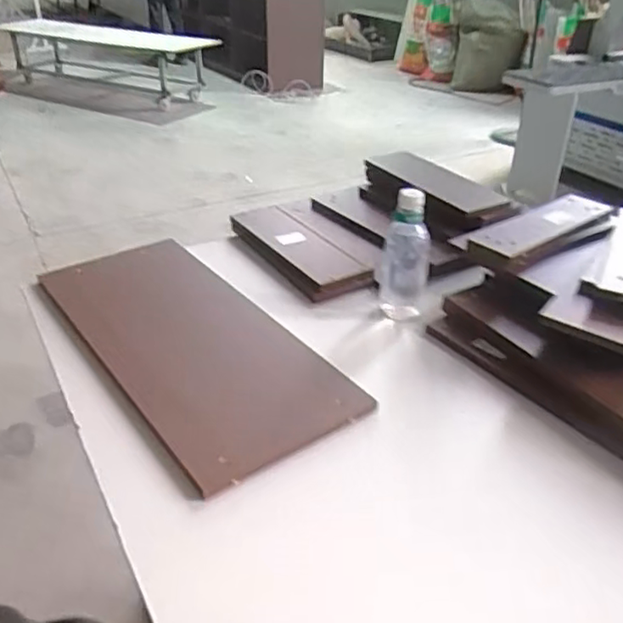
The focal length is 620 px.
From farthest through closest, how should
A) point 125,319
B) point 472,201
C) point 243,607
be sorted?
1. point 472,201
2. point 125,319
3. point 243,607

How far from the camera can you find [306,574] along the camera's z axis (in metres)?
0.784

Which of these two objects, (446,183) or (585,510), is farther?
(446,183)

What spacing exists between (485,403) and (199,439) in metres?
0.457

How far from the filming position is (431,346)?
1140 millimetres

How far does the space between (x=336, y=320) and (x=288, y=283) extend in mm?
158

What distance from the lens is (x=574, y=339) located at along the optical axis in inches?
40.20

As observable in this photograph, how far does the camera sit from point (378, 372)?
1.043 meters

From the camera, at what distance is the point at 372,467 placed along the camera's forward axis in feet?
2.908

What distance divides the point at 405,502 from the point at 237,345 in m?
0.442

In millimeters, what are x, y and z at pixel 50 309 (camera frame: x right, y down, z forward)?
(-505, -4, 1206)

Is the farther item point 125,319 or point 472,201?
point 472,201

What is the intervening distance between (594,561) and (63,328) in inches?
37.29

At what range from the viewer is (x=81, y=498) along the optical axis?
1906 millimetres

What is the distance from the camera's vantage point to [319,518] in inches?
32.41

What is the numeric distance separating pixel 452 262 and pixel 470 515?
0.638m

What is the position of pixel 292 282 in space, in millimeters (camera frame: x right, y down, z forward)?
(-40, -61, 1304)

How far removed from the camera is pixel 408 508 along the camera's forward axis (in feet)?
2.737

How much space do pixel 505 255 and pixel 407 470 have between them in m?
0.489

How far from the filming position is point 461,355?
1.122 m

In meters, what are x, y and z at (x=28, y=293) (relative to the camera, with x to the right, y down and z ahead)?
(-0.572, -0.037, 1.259)

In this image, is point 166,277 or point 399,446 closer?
point 399,446

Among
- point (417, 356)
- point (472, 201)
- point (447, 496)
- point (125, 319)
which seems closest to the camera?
point (447, 496)
